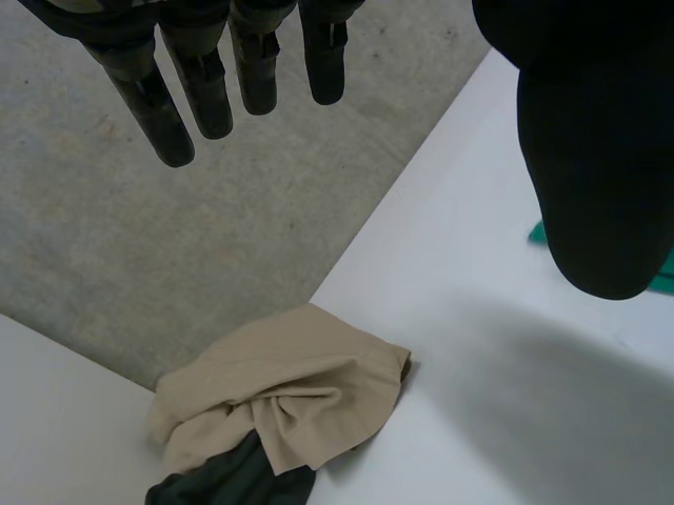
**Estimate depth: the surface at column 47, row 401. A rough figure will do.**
529 mm

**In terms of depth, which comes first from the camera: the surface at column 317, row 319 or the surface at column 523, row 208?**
the surface at column 523, row 208

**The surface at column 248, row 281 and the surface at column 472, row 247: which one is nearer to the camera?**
the surface at column 472, row 247

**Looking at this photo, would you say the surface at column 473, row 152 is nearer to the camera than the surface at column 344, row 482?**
no

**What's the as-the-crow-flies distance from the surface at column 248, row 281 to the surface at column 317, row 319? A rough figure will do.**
273 mm

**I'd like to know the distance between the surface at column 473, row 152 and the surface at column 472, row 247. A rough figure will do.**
178 mm

